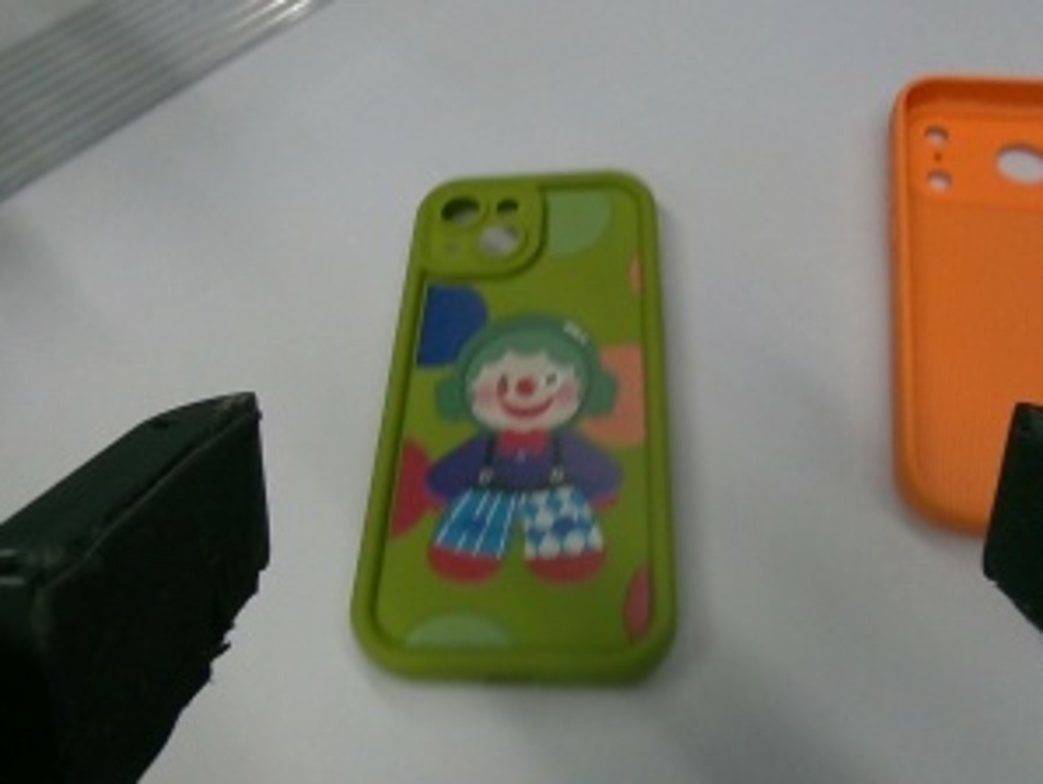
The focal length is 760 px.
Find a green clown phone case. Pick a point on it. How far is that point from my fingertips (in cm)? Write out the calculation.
Where the fingertips would meet: pixel (609, 408), depth ≈ 11.2 cm
Green clown phone case: pixel (516, 554), depth ≈ 18.1 cm
Ahead = object depth - fingertip depth = 18.1 - 11.2 = 6.9 cm
Right of the fingertips ≈ -1.7 cm
Down from the fingertips ≈ 3.9 cm
Distance = sqrt(ahead^2 + right^2 + down^2) = sqrt(6.9^2 + (-1.7)^2 + 3.9^2) = 8.1 cm
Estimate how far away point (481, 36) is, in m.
0.31
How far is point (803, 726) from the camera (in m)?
0.16
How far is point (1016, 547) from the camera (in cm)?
8.5
